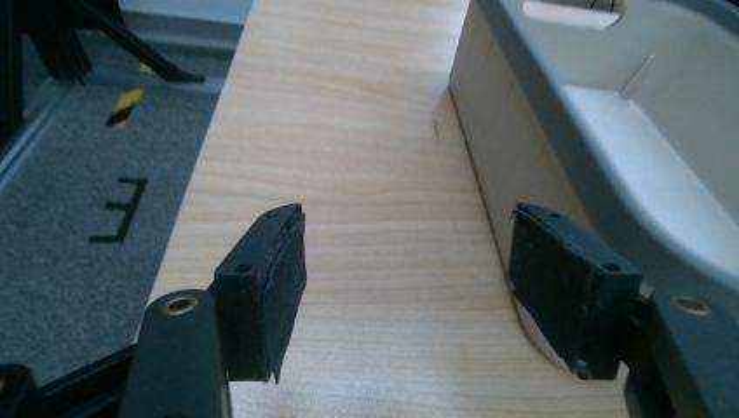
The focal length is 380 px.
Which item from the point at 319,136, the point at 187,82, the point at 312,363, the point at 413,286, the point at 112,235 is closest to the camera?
the point at 312,363

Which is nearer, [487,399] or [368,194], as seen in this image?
[487,399]

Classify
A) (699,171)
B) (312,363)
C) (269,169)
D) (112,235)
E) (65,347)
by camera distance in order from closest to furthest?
1. (312,363)
2. (269,169)
3. (699,171)
4. (65,347)
5. (112,235)

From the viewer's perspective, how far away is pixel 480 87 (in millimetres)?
232

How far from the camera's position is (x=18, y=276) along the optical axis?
73.5 cm

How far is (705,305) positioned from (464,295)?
0.124 meters

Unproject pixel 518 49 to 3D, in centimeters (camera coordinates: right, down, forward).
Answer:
(7.1, -7.5, 17.6)

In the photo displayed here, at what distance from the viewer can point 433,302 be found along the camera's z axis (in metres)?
0.180

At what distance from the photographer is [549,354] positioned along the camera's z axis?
16.8 cm

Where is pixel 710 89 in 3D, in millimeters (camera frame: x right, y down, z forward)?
(246, -85, 269)

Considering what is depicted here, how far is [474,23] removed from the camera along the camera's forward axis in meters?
0.240

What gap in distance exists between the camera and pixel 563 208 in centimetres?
13.6

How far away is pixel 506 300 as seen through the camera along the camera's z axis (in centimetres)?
18.7

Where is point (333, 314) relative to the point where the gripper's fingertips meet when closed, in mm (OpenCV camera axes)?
(-26, 41, 56)

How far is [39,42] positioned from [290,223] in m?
1.342

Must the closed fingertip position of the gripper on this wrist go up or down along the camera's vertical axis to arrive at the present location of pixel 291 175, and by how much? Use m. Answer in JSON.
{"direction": "up", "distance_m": 0.026}

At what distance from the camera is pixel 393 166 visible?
236 millimetres

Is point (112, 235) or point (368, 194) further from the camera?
point (112, 235)

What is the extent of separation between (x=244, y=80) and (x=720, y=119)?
33.5 centimetres

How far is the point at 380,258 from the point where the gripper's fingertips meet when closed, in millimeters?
81

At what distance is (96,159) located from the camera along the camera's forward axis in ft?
3.102

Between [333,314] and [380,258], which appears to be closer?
[333,314]

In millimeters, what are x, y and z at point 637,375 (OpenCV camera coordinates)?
(48, 30, 66)

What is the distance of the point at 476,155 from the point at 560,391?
137mm

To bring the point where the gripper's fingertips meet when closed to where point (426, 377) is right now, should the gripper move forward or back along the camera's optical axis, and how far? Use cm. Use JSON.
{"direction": "forward", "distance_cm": 4.4}

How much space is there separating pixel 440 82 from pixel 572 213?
0.208m

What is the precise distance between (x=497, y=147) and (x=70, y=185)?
1.030 meters
